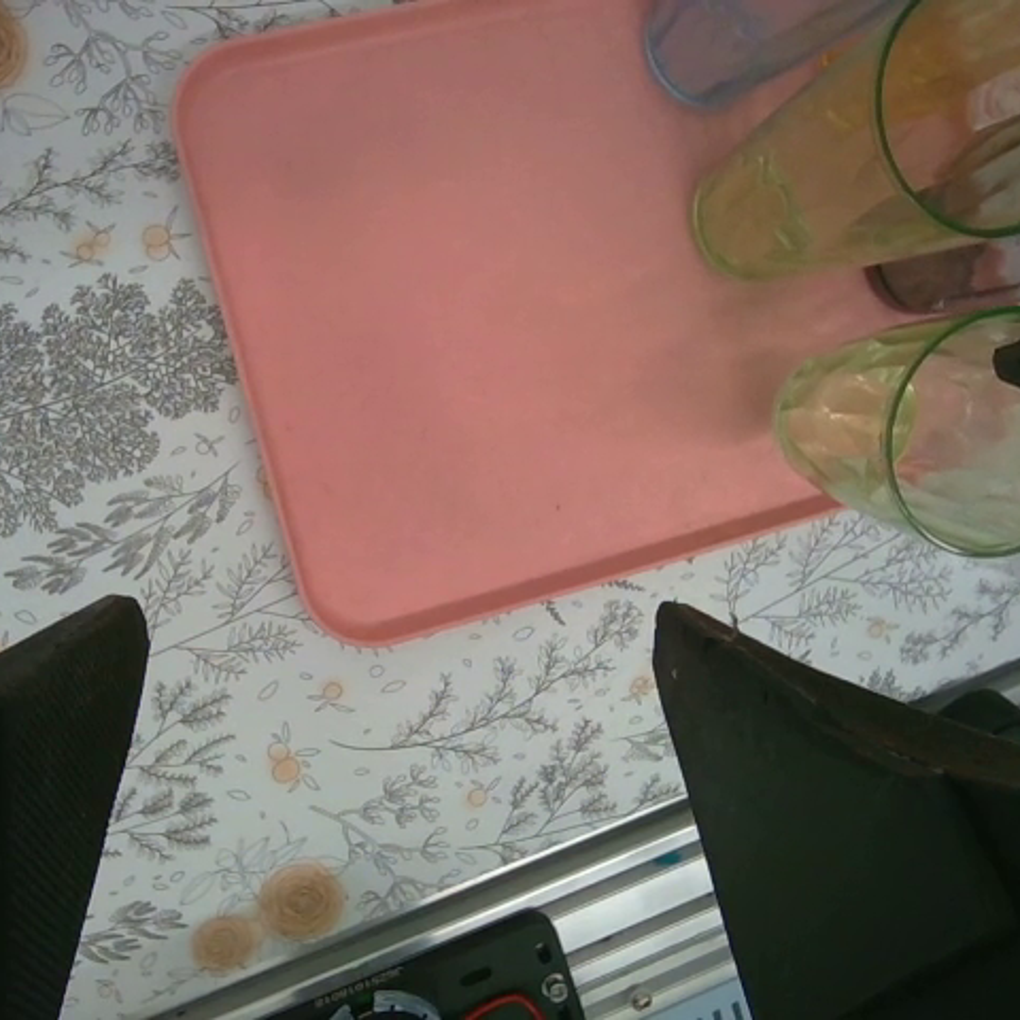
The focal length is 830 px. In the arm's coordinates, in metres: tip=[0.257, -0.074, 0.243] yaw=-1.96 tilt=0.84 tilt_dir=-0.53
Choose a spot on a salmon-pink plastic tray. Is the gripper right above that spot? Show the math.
Salmon-pink plastic tray: at (508, 383)
Where the gripper would land: (325, 531)
Offset right in the picture ≈ 0.085 m
Offset up in the picture ≈ 0.067 m
Picture right, in the arm's axes = (cos(yaw), sin(yaw)) = (cos(-1.96), sin(-1.96)) = (-0.379, -0.925)
Picture up, in the arm's axes = (-sin(yaw), cos(yaw)) = (0.925, -0.379)
Move = offset right × picture right + offset up × picture up = 0.085 × (-0.379, -0.925) + 0.067 × (0.925, -0.379) = (0.030, -0.104) m
Goal = tip + move = (0.257, -0.074) + (0.030, -0.104) = (0.287, -0.178) m
Length of the move = √(0.030² + (-0.104)²) = 0.108 m
Lined up (within 0.02 m)? 0.108 ≥ 0.02, so no
